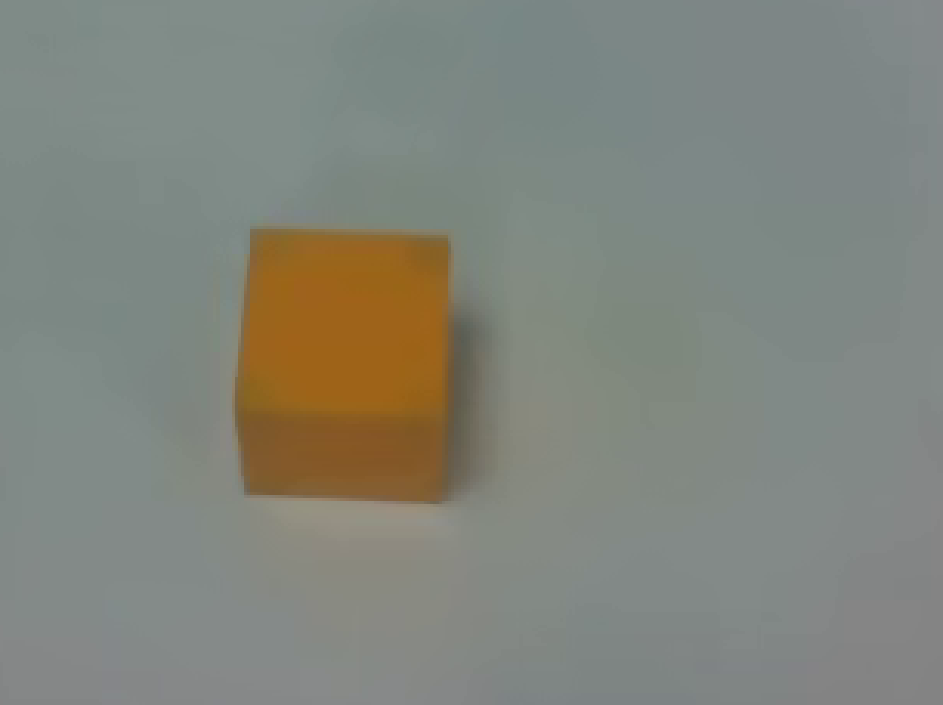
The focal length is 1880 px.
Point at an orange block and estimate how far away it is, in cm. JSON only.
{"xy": [344, 347], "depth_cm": 35.8}
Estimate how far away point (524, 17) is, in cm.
45.6
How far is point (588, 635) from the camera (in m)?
0.365
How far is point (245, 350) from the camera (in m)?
0.358
